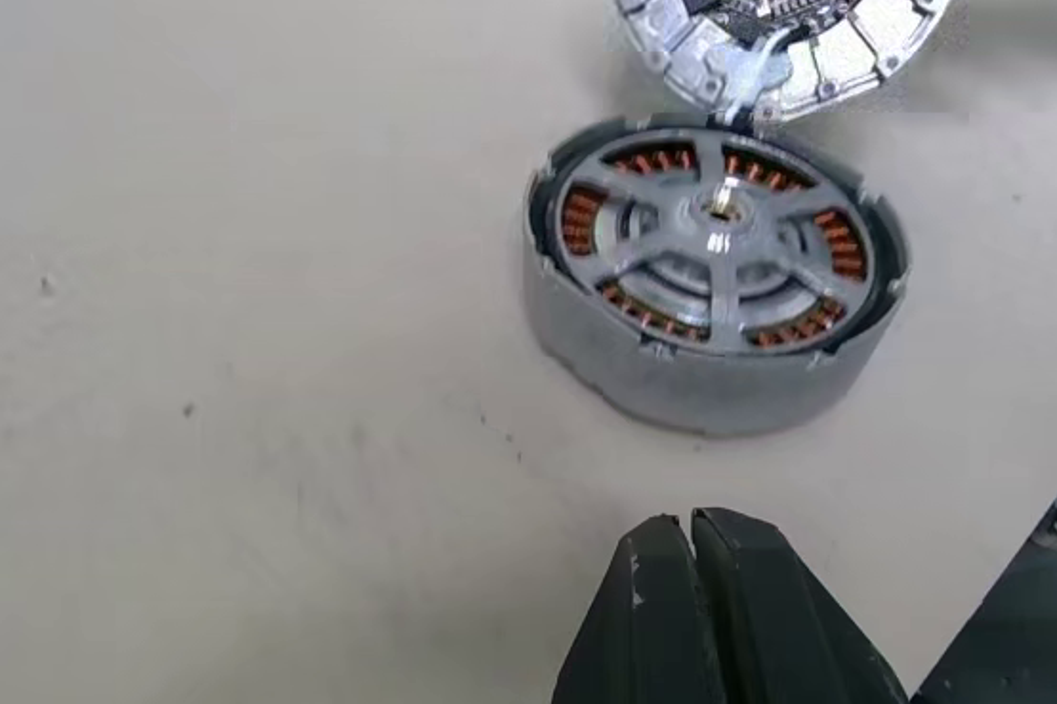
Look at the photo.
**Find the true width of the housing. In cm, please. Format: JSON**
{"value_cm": 8.1}

